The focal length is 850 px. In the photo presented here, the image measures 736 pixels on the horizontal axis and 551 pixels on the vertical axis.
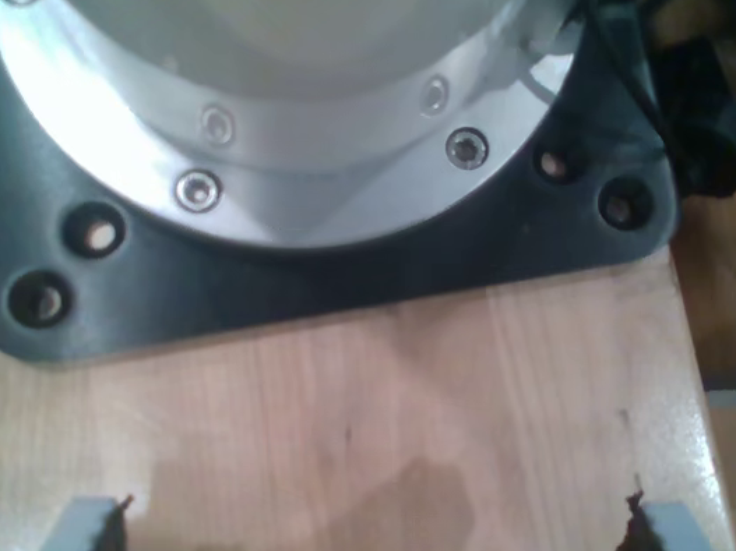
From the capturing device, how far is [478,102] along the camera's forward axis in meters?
0.125

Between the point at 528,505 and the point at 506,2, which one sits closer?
the point at 506,2

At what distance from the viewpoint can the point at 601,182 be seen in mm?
183

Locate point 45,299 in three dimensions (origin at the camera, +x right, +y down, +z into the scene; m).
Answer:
(-0.065, 0.005, 0.176)

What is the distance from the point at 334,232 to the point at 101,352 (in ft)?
0.176

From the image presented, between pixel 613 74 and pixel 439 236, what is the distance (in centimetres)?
5.4

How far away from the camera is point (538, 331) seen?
18.3 cm

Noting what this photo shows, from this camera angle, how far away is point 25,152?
177 millimetres

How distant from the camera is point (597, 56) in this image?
170 mm

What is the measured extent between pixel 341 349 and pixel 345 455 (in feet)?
0.073

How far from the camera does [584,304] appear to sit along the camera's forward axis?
18.4cm

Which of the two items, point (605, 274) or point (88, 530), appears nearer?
point (88, 530)

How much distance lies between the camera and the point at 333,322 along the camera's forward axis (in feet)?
0.593

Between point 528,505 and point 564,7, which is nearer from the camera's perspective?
point 564,7

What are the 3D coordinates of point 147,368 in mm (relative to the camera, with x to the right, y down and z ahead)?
(-45, 19, 177)

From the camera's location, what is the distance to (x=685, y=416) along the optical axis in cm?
18.2

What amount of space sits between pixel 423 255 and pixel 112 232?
2.53 inches

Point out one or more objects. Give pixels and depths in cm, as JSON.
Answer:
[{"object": "black plate", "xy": [299, 279], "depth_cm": 16.3}]
